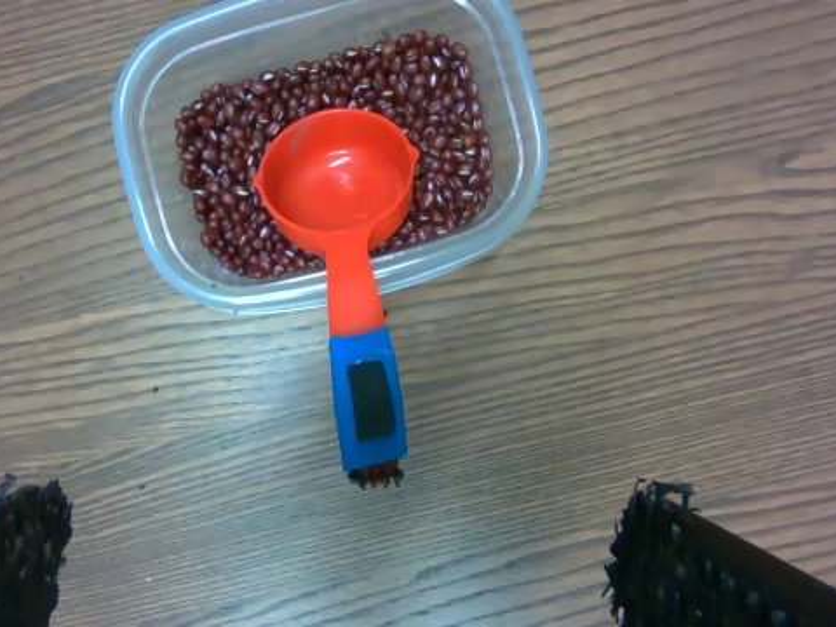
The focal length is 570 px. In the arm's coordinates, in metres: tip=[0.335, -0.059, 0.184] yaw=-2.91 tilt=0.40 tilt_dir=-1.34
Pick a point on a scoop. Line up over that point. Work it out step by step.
Scoop: pixel (337, 173)
Where the gripper would land: (350, 405)
Offset right in the picture ~ -0.007 m
Offset up in the picture ~ 0.091 m
Picture right, in the arm's axes = (cos(yaw), sin(yaw)) = (cos(-2.91), sin(-2.91)) = (-0.973, -0.230)
Picture up, in the arm's axes = (-sin(yaw), cos(yaw)) = (0.230, -0.973)
Move = offset right * picture right + offset up * picture up = -0.007 * (-0.973, -0.230) + 0.091 * (0.230, -0.973) = (0.028, -0.087) m
Target = tip + move = (0.335, -0.059) + (0.028, -0.087) = (0.363, -0.146) m
Length of the move = sqrt(0.028**2 + (-0.087)**2) = 0.091 m
Lined up before moving (within 0.02 m)? 0.091 >= 0.02, so no
